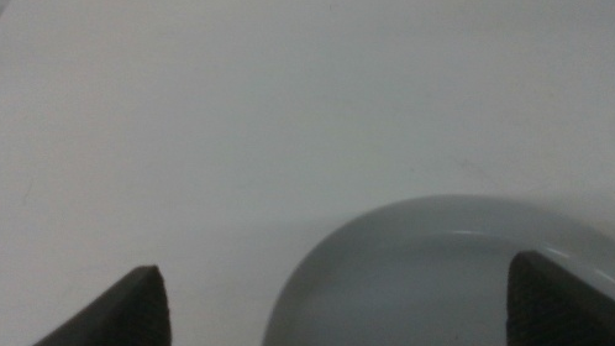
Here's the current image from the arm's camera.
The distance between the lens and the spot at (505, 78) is 0.39 m.
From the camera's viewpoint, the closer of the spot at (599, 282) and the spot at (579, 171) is the spot at (599, 282).
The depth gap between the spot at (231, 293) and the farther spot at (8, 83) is 0.16 m.
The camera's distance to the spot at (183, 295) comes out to 0.26 m.
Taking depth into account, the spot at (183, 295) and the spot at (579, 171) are 0.22 m apart.
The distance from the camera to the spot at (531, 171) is 0.31 m.
